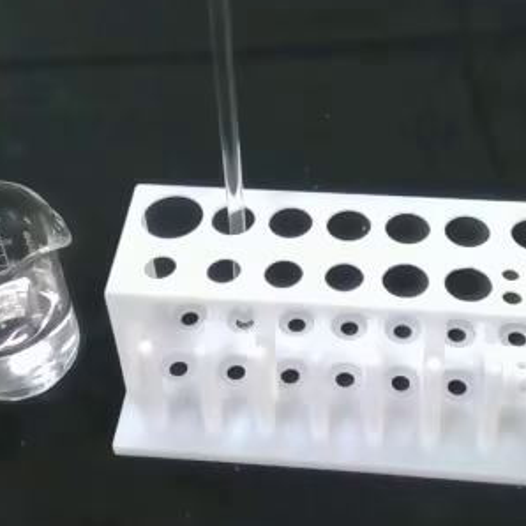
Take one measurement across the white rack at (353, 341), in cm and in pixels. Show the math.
Physical span ≈ 13.2 cm
Edge pixels: (344, 468), (365, 195)
Apparent span = √((365 − 344)² + (468 − 195)²) = 274 px
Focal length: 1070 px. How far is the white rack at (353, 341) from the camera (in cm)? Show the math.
Distance = focal length × physical span ÷ apparent span = 1070 × 13.2 ÷ 274 = 51.5 cm
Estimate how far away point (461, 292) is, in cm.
50.9
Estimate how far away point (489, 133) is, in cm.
69.4
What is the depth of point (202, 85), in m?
0.740
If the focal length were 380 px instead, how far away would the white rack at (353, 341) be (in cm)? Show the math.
Distance = focal length × physical span ÷ apparent span = 380 × 13.2 ÷ 274 = 18.3 cm
